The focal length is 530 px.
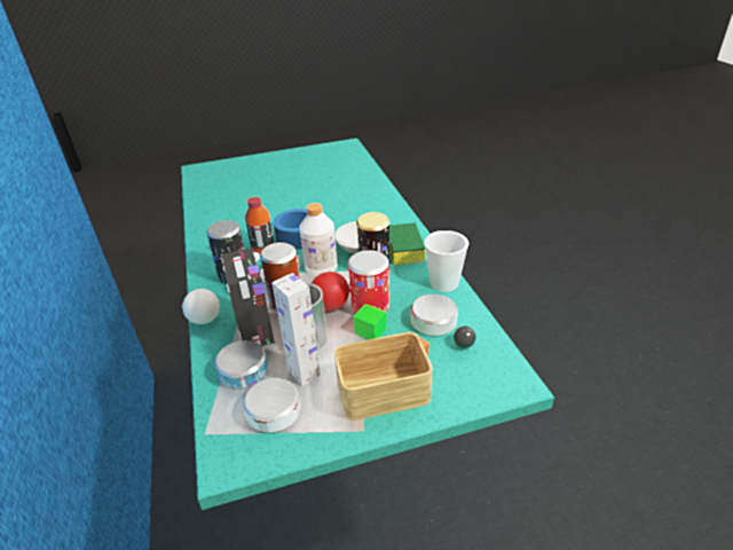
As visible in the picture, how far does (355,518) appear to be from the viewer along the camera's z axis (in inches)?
61.27

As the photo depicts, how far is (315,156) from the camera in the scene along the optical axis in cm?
161.9

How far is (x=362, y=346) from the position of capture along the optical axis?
0.864 metres

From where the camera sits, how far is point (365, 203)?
53.98 inches

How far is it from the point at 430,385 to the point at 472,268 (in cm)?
175.1

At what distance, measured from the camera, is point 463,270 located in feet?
8.208

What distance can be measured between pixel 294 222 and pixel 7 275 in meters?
0.585

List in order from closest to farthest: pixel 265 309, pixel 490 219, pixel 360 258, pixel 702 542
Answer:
1. pixel 265 309
2. pixel 360 258
3. pixel 702 542
4. pixel 490 219

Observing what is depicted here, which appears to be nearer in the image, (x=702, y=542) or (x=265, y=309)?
(x=265, y=309)

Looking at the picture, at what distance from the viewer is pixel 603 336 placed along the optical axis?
6.937 ft

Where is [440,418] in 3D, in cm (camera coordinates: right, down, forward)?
(11.3, 22.0, 81.8)

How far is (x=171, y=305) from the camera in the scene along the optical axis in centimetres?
239.0

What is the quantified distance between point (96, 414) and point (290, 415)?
2.510 ft

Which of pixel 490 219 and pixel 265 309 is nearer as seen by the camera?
pixel 265 309

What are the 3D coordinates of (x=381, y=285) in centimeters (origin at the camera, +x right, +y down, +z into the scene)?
(2.8, 2.0, 97.1)

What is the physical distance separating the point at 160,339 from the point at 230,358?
1.464 metres

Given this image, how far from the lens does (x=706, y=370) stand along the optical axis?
1.949 m

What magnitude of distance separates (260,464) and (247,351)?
0.671 ft

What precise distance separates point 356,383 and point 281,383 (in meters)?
0.124

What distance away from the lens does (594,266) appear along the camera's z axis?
2.486m

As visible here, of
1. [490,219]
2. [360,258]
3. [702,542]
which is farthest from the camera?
[490,219]

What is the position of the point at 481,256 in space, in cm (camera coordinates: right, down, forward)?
(55.9, -9.2, 259.3)
